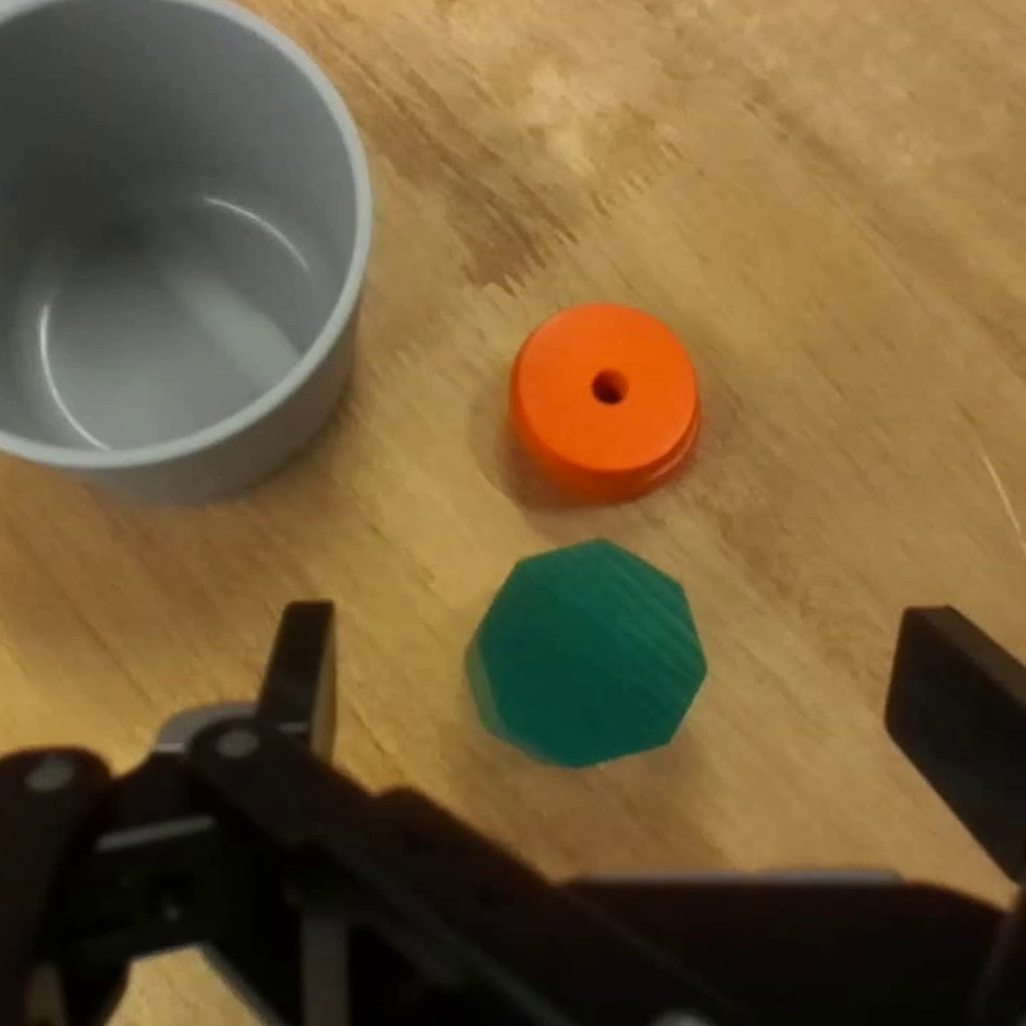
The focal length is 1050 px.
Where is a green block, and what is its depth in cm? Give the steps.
Location: (586, 667)
Opposite edges: (532, 756), (643, 561)
Apparent size = √((643 - 532)² + (756 - 561)²) = 224 px
Real size ≈ 3.8 cm
Depth = focal length × real size / apparent size = 1050 × 3.8 / 224 = 17.8 cm
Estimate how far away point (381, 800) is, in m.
0.10
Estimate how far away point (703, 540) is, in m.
0.22
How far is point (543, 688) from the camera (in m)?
0.18
